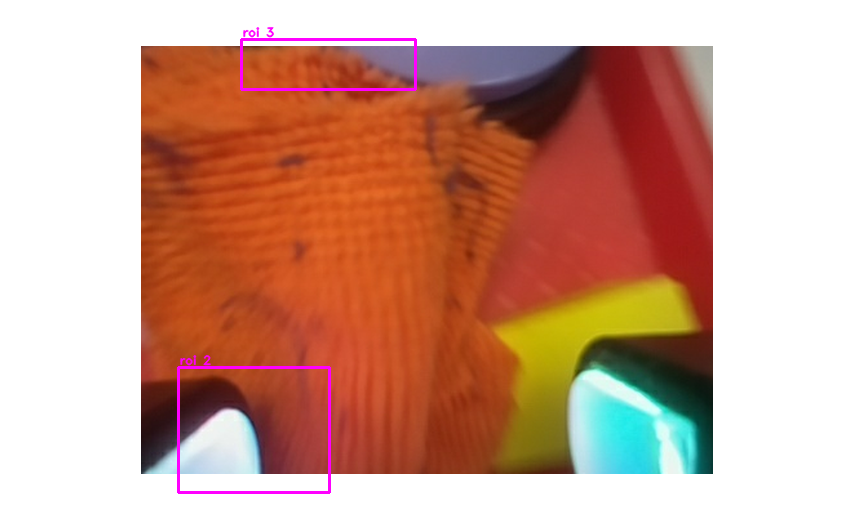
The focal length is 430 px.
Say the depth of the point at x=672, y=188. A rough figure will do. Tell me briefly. About 11 centimetres from the camera.
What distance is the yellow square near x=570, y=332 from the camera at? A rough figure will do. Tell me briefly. 10 centimetres or so.
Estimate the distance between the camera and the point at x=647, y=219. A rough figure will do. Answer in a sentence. The camera is 12 centimetres from the point at x=647, y=219.
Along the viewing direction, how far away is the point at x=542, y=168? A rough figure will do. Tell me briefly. 12 centimetres, roughly.
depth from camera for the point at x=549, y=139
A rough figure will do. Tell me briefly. Around 12 centimetres.
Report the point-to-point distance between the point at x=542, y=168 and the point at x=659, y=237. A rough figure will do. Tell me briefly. Around 4 centimetres.
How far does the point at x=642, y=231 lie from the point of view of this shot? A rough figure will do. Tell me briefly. Looks like 12 centimetres.
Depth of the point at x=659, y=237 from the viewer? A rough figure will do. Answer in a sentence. It's 12 centimetres away.
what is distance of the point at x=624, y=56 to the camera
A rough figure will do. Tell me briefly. Roughly 11 centimetres.
